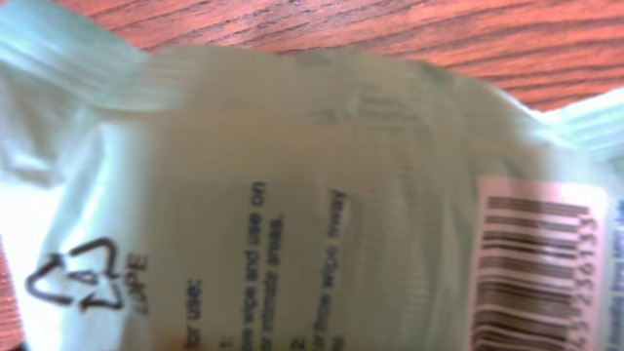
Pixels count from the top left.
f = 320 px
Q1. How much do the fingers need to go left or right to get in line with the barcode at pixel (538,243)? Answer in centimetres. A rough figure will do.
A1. Compared with the fingertips, the barcode at pixel (538,243) sits off to the side by 6cm to the right.

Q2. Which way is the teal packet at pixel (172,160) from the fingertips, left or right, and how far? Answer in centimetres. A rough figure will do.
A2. To be in line with the teal packet at pixel (172,160), the fingertips should slide 3cm to the left.

